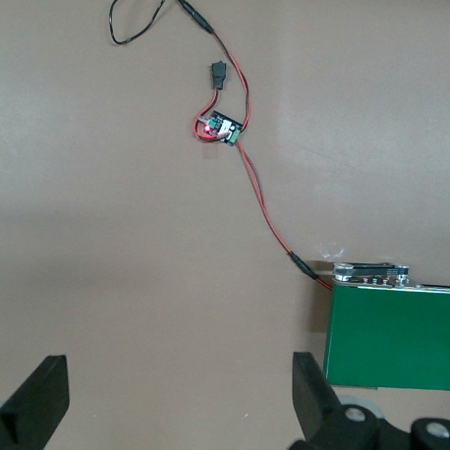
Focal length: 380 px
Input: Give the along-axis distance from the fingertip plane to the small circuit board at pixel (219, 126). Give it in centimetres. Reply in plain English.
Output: It's 41.3 centimetres.
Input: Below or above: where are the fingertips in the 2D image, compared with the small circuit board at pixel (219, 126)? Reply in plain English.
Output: The fingertips appear below the small circuit board at pixel (219, 126) in the 2D image.
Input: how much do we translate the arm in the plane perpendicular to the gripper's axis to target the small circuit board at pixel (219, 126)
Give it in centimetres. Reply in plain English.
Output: About 2.9 centimetres right and 16.3 centimetres up.
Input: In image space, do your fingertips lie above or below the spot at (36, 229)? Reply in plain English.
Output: The fingertips appear below the spot at (36, 229) in the picture.
